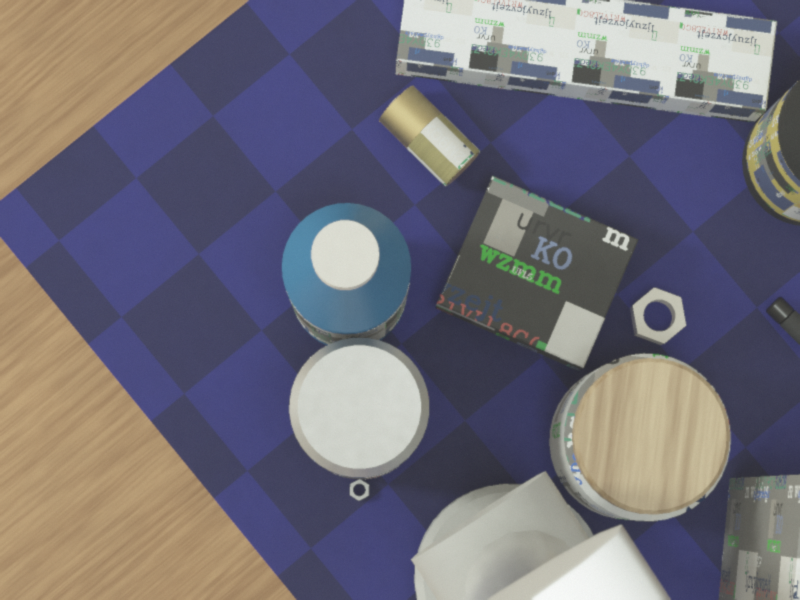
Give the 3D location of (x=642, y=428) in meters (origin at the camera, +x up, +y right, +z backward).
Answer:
(-0.061, 0.115, -1.043)

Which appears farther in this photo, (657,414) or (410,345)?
(410,345)

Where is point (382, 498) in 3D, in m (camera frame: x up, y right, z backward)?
(-0.104, -0.009, -1.149)

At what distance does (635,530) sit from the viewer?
115.0cm

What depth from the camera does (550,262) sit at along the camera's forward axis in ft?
3.715

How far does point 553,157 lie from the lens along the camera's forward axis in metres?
1.167

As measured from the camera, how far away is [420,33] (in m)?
1.133

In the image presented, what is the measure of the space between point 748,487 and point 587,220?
16.0 cm

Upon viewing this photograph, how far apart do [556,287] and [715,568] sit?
0.559 feet

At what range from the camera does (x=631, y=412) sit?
1.043 metres

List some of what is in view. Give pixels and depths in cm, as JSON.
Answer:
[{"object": "box", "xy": [536, 273], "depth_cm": 113.2}, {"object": "battery", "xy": [429, 135], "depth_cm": 114.1}]

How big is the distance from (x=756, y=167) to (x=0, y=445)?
3.068ft

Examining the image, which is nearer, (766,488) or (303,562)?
(766,488)

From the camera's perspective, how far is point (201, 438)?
1.151 m

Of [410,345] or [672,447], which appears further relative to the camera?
[410,345]

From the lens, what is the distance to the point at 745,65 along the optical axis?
3.719 ft

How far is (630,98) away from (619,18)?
43 millimetres

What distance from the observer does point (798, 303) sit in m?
1.161
